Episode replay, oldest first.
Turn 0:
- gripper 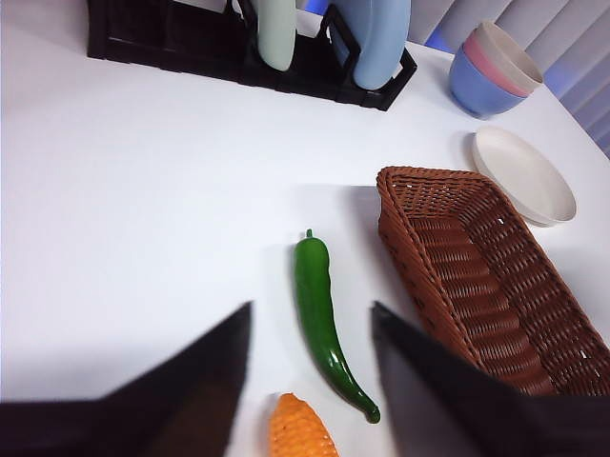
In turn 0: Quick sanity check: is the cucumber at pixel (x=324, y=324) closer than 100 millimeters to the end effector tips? nope
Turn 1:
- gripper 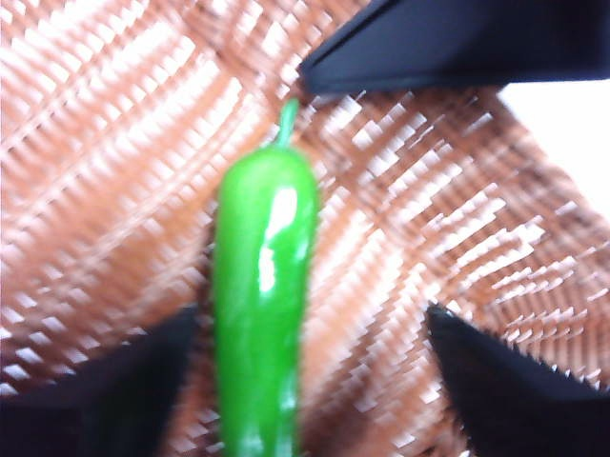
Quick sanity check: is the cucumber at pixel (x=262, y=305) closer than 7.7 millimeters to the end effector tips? nope
